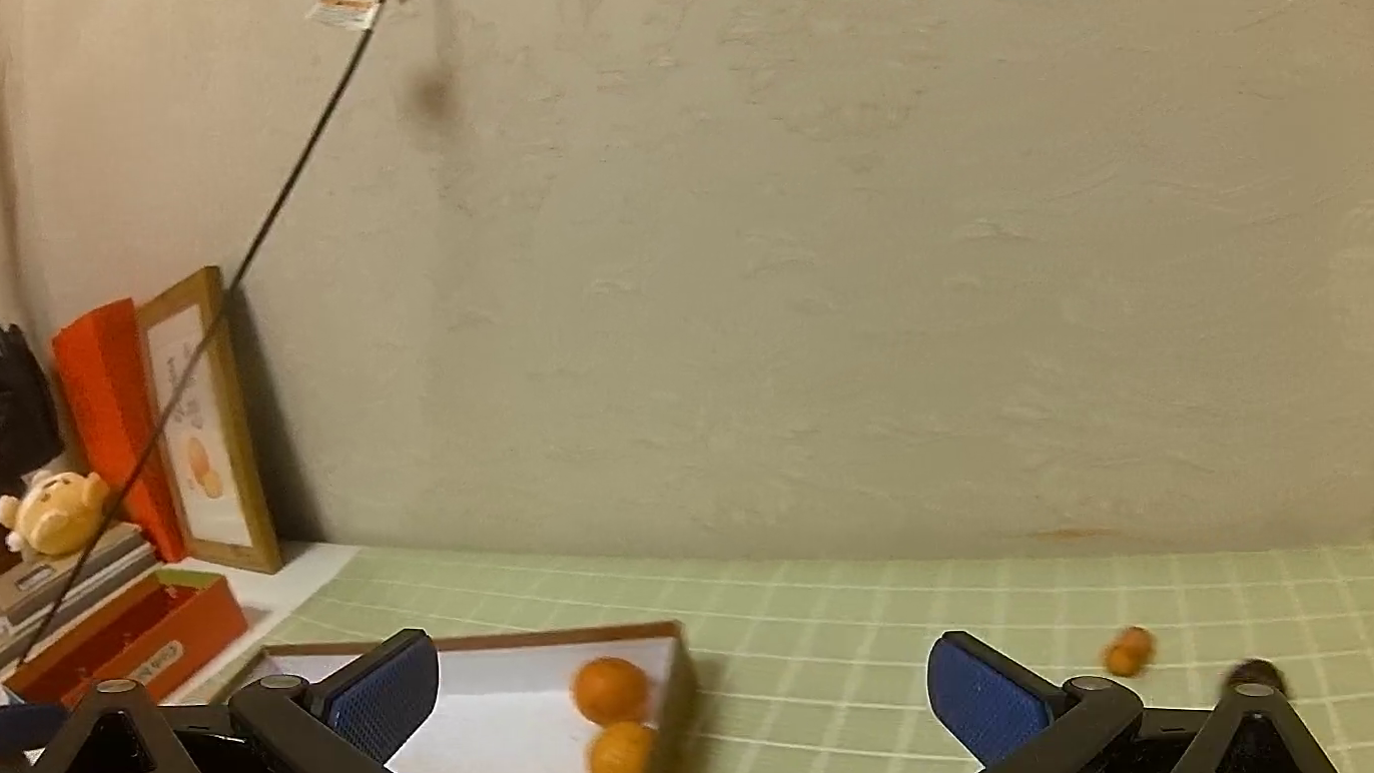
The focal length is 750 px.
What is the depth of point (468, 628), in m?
0.54
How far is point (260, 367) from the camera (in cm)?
75.2
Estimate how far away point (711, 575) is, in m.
0.53
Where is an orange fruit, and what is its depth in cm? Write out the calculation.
Pixel: (611, 689)
Edges: (573, 696), (648, 685)
Size in the image = sqrt((648 - 573)**2 + (696 - 685)**2) = 76 px
Actual size ~ 4.2 cm
Distance = focal length * actual size / size in the image = 750 * 4.2 / 76 = 41.4 cm
